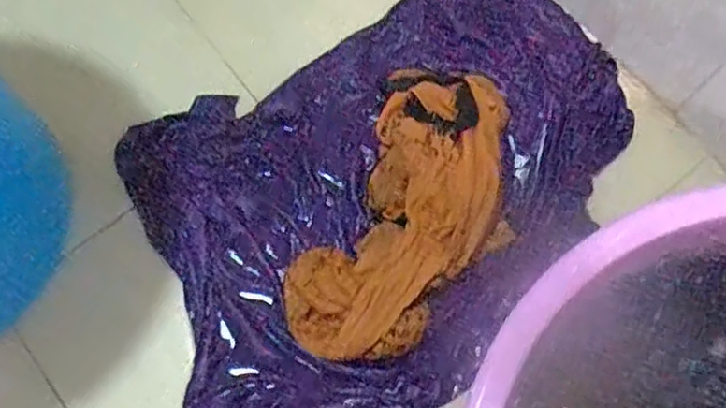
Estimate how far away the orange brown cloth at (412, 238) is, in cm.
59.8
